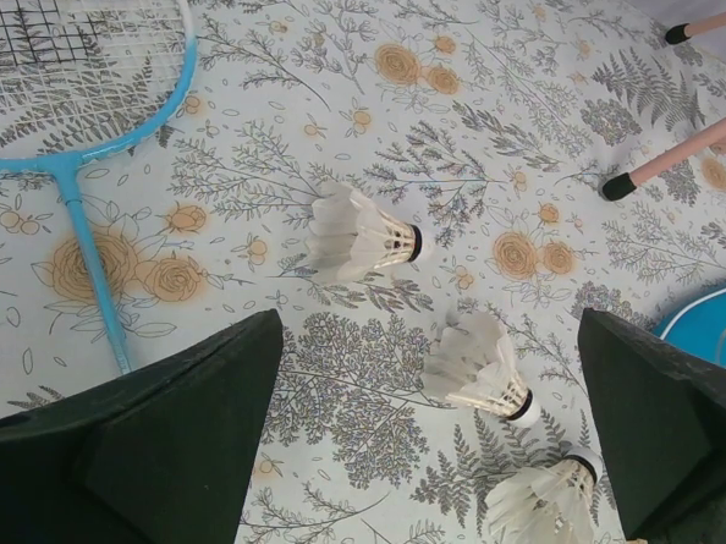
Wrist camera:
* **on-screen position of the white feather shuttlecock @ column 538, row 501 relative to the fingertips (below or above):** below
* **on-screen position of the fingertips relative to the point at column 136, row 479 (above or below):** above
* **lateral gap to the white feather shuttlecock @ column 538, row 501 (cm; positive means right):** +7
